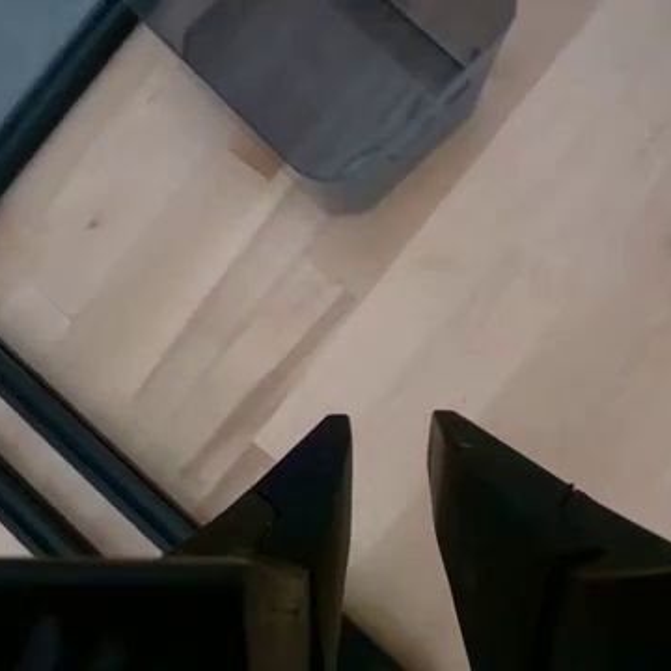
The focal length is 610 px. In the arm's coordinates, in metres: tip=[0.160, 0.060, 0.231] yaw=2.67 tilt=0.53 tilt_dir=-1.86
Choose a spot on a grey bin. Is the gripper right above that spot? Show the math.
Grey bin: pixel (347, 75)
Spot straight below the gripper: (388, 447)
Error right in the picture ~ -0.020 m
Error up in the picture ~ 0.230 m
Picture right, in the arm's axes = (cos(yaw), sin(yaw)) = (cos(2.67), sin(2.67)) = (-0.891, 0.454)
Picture up, in the arm's axes = (-sin(yaw), cos(yaw)) = (-0.454, -0.891)
Move = error right * picture right + error up * picture up = -0.020 * (-0.891, 0.454) + 0.230 * (-0.454, -0.891) = (-0.087, -0.214) m
Goal = tip + move = (0.160, 0.060) + (-0.087, -0.214) = (0.073, -0.154) m
Length of the move = sqrt((-0.087)**2 + (-0.214)**2) = 0.231 m
Lined up (within 0.02 m)? 0.231 >= 0.02, so no
